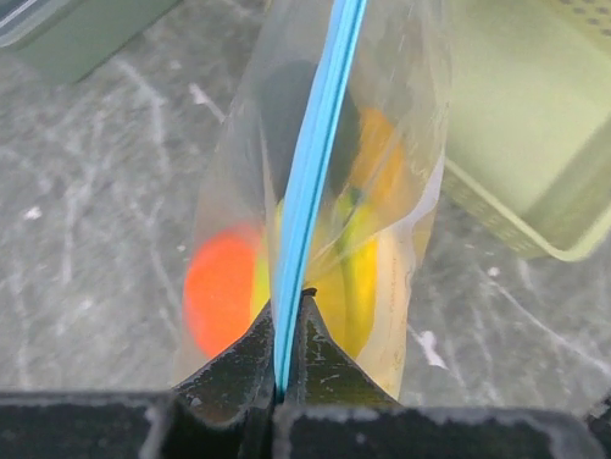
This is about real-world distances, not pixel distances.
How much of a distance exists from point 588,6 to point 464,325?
0.285m

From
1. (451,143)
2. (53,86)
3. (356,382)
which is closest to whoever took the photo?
(356,382)

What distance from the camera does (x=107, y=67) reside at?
483mm

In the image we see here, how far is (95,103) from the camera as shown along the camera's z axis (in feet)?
1.568

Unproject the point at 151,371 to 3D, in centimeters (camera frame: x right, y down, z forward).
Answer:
(-12.7, 11.8, 43.6)

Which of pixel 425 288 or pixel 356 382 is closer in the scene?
pixel 356 382

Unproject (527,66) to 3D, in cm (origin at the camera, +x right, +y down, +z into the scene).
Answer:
(19.7, -14.4, 46.3)

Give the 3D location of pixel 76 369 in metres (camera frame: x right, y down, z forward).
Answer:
(-0.191, 0.117, 0.440)

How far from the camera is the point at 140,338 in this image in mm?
441

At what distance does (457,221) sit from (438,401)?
0.489 feet

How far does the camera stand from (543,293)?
0.431 meters

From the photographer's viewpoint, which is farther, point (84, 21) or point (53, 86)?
point (53, 86)

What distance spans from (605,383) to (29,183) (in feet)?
1.697

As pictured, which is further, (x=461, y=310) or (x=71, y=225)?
(x=71, y=225)

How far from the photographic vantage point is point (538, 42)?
0.466m

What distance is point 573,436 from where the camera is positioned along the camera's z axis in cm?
3.2

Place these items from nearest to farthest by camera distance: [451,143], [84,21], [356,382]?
[356,382] → [84,21] → [451,143]

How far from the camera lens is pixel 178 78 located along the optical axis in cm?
47.8

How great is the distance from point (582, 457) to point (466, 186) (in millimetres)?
362

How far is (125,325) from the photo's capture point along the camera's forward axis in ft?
1.455

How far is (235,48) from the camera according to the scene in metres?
0.480

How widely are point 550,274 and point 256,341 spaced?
15.47 inches

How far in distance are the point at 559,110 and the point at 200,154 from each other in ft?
1.035
